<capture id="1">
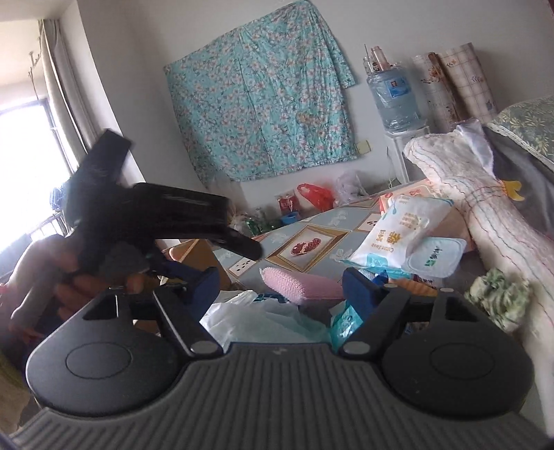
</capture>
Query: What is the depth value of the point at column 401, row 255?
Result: Roughly 261 mm
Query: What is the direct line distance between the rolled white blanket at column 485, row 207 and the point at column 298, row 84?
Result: Roughly 1642 mm
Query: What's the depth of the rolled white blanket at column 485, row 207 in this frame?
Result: Roughly 247 mm
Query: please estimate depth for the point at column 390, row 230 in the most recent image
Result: Roughly 295 mm
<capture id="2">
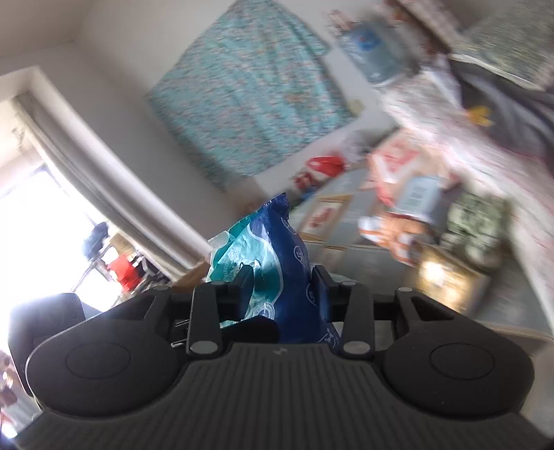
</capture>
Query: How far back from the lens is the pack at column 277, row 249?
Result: Roughly 128 mm
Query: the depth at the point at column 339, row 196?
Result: Roughly 564 mm
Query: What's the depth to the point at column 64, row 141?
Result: Roughly 1383 mm
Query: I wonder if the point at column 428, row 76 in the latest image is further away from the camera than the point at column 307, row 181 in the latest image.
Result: No
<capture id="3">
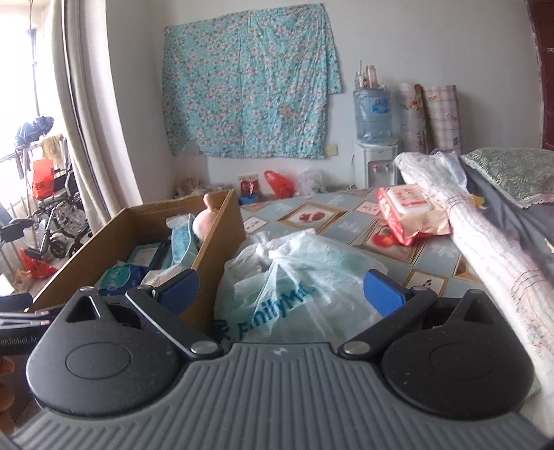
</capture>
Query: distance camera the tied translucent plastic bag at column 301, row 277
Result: Roughly 289 mm
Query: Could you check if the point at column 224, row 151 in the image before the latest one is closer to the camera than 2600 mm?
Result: Yes
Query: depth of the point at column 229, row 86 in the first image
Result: Roughly 1721 mm
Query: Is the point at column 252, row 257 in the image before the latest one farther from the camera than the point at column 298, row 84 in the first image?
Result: No
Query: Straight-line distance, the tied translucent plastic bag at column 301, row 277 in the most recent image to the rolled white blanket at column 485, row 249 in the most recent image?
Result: Roughly 304 mm
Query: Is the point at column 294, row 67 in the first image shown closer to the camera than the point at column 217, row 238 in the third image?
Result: No
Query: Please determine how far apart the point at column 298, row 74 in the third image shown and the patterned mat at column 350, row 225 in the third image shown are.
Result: Roughly 1527 mm
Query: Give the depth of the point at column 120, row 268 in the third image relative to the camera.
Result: Roughly 431 mm
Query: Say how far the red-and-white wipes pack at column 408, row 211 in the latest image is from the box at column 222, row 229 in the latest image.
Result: Roughly 350 mm
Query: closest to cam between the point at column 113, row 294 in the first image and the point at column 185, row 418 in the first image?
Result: The point at column 185, row 418 in the first image
